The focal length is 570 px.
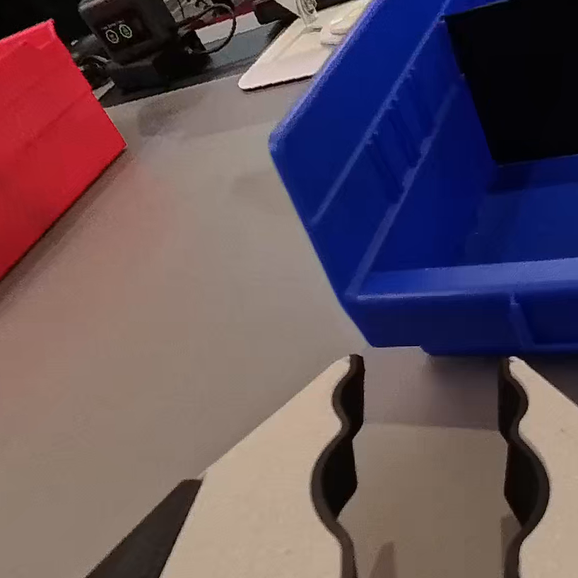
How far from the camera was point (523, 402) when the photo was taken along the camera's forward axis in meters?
0.104

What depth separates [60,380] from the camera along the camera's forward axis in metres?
0.374

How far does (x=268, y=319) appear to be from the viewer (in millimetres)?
317

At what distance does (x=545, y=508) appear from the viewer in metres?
0.075

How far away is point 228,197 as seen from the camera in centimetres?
45.6

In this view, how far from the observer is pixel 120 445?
298mm

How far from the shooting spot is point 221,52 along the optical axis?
2.459ft

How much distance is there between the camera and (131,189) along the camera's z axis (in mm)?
558

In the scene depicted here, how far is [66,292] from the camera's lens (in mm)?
462
